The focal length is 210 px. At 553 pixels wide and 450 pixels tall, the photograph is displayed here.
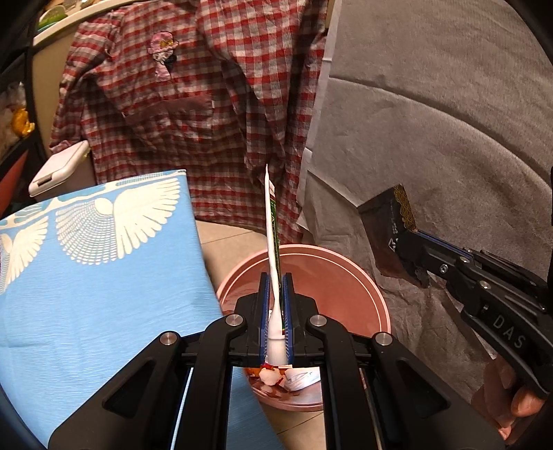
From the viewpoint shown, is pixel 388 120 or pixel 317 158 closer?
pixel 388 120

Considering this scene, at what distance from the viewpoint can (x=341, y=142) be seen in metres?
0.322

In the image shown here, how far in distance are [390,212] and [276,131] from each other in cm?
33.9

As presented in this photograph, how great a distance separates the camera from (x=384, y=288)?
0.995ft

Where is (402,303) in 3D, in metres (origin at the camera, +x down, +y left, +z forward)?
(0.120, -0.193, 0.272)

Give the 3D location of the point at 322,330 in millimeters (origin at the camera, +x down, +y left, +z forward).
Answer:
(39, -17, 72)

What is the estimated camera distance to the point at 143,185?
0.332 meters

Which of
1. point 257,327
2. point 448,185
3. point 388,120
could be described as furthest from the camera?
point 388,120

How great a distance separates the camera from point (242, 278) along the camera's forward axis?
310 mm

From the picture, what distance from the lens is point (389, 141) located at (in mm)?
243

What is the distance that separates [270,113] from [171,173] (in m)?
0.224

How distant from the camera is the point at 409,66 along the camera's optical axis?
0.171 meters

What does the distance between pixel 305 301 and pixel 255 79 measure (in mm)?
401

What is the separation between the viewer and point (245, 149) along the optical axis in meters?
0.497

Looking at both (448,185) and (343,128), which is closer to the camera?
(448,185)

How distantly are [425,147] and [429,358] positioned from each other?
301 mm

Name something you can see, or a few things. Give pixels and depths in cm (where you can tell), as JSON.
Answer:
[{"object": "white lidded box", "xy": [58, 168]}, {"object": "pink bin", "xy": [349, 273], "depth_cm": 33.1}, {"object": "red plaid shirt", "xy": [194, 90], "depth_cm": 42.7}]

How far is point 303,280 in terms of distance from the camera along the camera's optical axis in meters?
0.379
